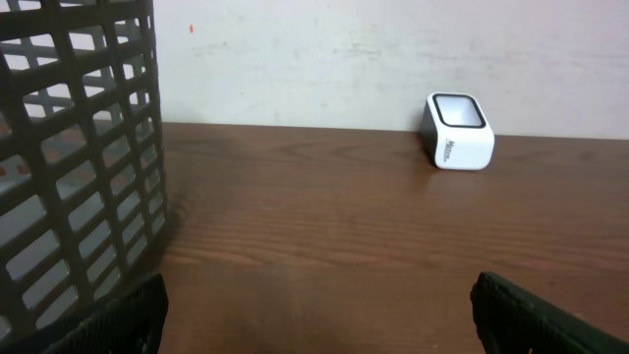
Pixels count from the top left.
<question>Tell me the sideways distance I'd have to cover to line up with the white barcode scanner. Use millimeters. Positive means right.</question>
<answer>+212</answer>
<question>find the forward offset of the white barcode scanner from the fingertips along the gripper's pointing direction
Use millimeters.</question>
<answer>387</answer>
